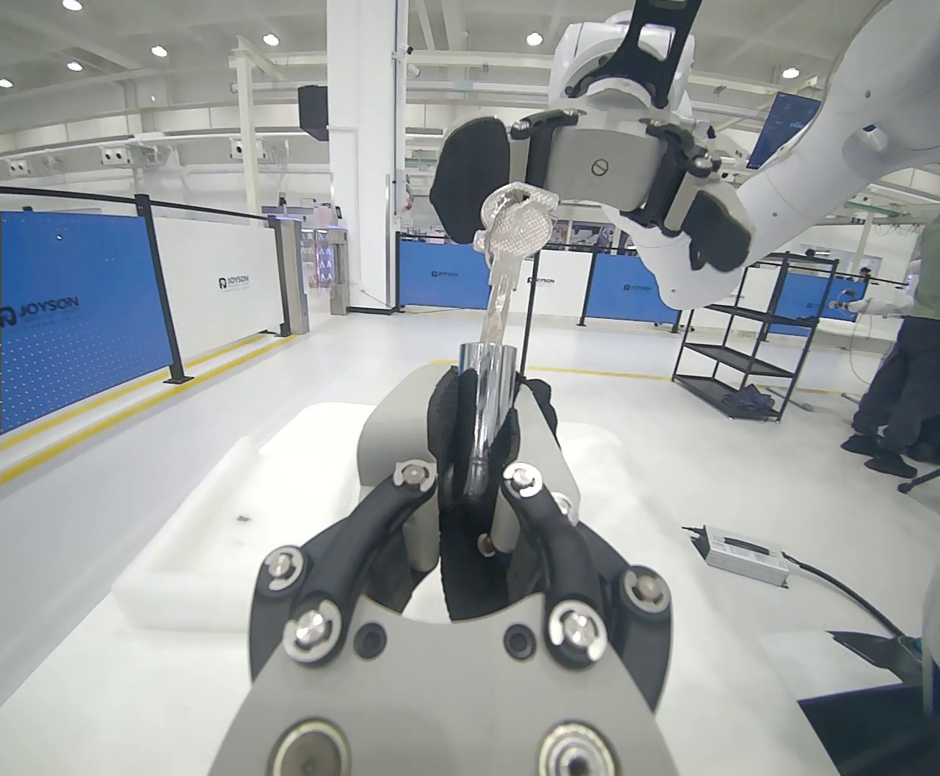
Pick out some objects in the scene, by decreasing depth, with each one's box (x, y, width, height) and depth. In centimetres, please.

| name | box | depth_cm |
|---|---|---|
| blue barrier panel | [400, 240, 89, 69] | 522.7 |
| white barrier panel | [510, 250, 82, 68] | 498.6 |
| blue barrier panel | [585, 253, 93, 70] | 486.3 |
| black speaker | [298, 85, 30, 56] | 421.9 |
| blue barrier panel | [769, 272, 97, 65] | 383.1 |
| white barrier panel | [154, 218, 129, 141] | 277.8 |
| black metal shelf rack | [672, 254, 165, 168] | 274.1 |
| silver power adapter | [693, 525, 97, 62] | 114.5 |
| white foam tray | [112, 403, 261, 230] | 28.4 |

